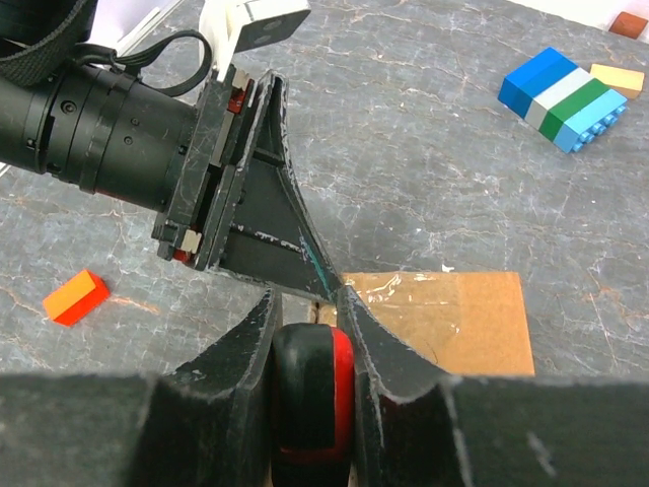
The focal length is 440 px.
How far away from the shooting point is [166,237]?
0.19 meters

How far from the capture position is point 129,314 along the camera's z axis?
0.42 metres

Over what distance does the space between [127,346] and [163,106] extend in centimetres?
28.7

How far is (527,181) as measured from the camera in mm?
434

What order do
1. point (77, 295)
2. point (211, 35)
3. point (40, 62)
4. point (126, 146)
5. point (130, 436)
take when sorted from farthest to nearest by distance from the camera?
point (77, 295) > point (211, 35) > point (126, 146) > point (40, 62) > point (130, 436)

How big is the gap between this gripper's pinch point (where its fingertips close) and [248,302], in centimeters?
27.6

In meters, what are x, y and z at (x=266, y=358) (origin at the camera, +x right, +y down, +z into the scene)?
(-0.012, 0.023, 0.086)

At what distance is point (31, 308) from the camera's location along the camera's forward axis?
43.8 centimetres

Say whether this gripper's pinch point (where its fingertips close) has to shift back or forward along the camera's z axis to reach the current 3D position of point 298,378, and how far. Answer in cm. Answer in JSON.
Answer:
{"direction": "back", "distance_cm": 7.5}

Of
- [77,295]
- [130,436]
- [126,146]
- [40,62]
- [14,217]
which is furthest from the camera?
[14,217]

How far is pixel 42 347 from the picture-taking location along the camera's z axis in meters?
0.42

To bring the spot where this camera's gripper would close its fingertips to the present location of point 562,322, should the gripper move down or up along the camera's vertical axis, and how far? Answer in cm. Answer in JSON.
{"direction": "down", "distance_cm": 5.0}

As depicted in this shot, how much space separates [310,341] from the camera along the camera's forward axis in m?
0.09

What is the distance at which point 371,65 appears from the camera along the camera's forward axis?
0.52 metres

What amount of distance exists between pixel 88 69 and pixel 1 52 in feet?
0.11

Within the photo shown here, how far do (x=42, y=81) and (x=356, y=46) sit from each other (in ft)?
1.41

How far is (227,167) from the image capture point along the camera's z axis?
0.20m

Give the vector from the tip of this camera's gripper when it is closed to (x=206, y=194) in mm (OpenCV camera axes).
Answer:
(-51, -40, 56)

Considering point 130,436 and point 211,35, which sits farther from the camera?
point 211,35

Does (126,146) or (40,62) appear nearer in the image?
(40,62)

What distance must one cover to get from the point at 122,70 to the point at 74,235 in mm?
326

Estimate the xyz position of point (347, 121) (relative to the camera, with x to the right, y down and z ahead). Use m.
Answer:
(0.025, -0.136, 0.490)

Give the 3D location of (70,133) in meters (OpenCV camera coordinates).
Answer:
(-0.108, -0.047, 0.183)

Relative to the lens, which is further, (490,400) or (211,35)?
(211,35)

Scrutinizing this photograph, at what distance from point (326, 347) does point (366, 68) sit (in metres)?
0.49

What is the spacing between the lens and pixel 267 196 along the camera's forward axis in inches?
8.53
